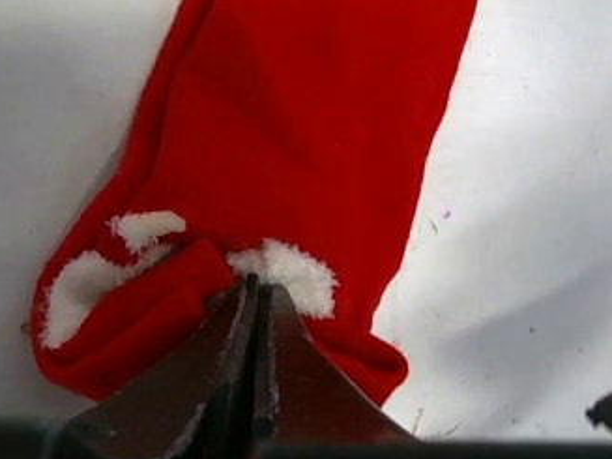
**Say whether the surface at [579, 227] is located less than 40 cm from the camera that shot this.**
Yes

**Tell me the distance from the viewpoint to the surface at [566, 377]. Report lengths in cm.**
Approximately 27.4 cm

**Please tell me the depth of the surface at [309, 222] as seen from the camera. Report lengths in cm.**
Approximately 16.1 cm

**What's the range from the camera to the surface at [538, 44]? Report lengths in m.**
Approximately 0.232 m

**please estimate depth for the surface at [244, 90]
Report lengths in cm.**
Approximately 14.9 cm

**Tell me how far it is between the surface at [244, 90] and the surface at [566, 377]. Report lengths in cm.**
Approximately 18.5 cm

